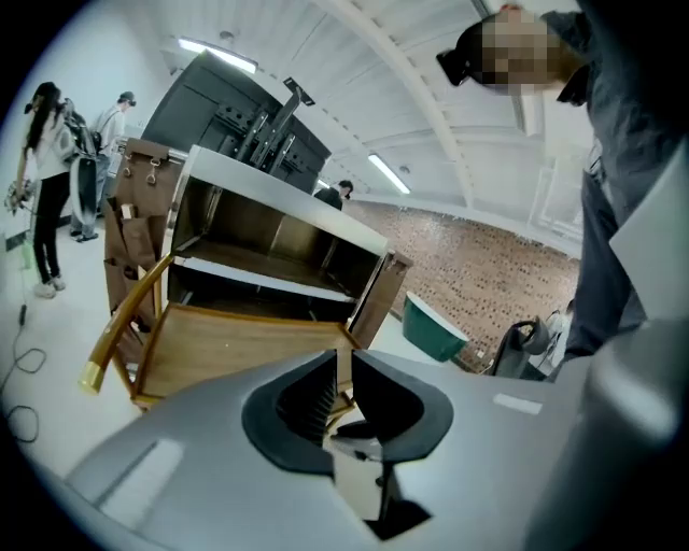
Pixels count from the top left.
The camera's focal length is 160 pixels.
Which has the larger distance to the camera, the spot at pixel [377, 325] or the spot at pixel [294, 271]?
the spot at pixel [377, 325]
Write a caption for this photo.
A gripper's fisheye view of a workspace with a wooden-framed chair, a shelf unit and several people standing around.
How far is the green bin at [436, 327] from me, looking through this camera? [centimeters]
~227 centimetres
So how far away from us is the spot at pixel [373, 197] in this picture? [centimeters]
~475 centimetres
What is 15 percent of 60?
15 percent of 60 is 9.
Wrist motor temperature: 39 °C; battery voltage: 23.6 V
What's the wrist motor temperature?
39 °C
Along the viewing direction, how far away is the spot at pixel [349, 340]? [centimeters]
~63 centimetres
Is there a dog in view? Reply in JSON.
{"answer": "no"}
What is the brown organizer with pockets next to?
The open shelf unit
